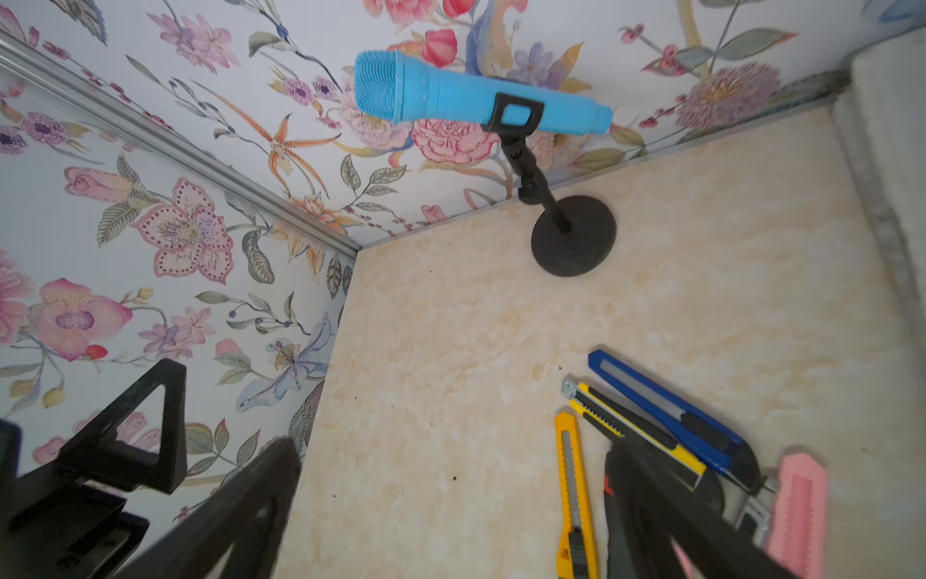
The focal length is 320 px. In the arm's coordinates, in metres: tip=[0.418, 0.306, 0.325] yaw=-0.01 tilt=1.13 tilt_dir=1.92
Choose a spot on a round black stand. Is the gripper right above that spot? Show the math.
Round black stand: at (570, 254)
Going straight down, the gripper lands at: (652, 483)
Gap right in the picture ≈ -0.023 m
Gap up in the picture ≈ 0.242 m
Picture right, in the arm's axes = (cos(yaw), sin(yaw)) = (cos(-0.01), sin(-0.01)) = (1.000, -0.010)
Picture up, in the arm's axes = (-sin(yaw), cos(yaw)) = (0.010, 1.000)
Move = gap right × picture right + gap up × picture up = -0.023 × (1.000, -0.010) + 0.242 × (0.010, 1.000) = (-0.021, 0.242) m
Target = tip + move = (0.418, 0.306) + (-0.021, 0.242) = (0.397, 0.548) m
Distance to move = √((-0.021)² + 0.242²) = 0.243 m
Lined up (within 0.02 m)? 0.243 ≥ 0.02, so no
